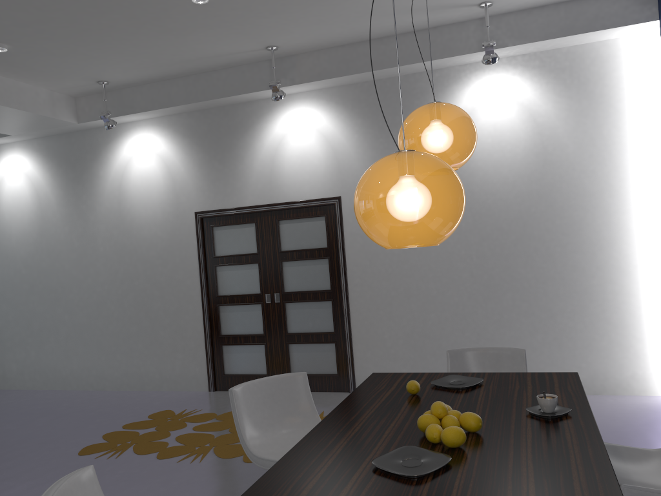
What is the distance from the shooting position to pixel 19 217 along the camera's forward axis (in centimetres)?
739

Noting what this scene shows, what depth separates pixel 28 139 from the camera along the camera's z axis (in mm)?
7255

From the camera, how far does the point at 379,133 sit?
5824mm

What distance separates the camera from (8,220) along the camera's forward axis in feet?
24.4

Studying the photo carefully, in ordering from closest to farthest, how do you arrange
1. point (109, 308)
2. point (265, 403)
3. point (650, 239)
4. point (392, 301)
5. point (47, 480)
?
1. point (265, 403)
2. point (47, 480)
3. point (650, 239)
4. point (392, 301)
5. point (109, 308)

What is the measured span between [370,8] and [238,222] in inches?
107

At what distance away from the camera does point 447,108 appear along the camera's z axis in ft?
8.19

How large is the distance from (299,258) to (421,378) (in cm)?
317

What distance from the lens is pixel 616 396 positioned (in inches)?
203

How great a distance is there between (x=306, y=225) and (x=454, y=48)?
2287mm

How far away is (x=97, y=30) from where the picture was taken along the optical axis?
15.7 feet

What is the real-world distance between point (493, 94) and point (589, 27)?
96 centimetres

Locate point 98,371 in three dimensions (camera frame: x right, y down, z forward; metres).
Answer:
(-2.86, 1.52, 7.05)

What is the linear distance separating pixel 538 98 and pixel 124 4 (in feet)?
12.0

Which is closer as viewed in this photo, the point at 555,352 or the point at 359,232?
the point at 555,352

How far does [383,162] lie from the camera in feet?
5.81

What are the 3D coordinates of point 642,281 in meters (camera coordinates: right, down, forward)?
(2.78, 0.30, 5.09)

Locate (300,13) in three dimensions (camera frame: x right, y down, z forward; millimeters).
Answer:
(-250, -1952, 4774)

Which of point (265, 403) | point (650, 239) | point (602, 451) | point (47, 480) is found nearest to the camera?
point (602, 451)

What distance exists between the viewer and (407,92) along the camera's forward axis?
572 centimetres

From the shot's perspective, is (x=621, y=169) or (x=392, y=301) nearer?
(x=621, y=169)

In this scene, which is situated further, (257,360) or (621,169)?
(257,360)

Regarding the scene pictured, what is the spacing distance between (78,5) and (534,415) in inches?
165
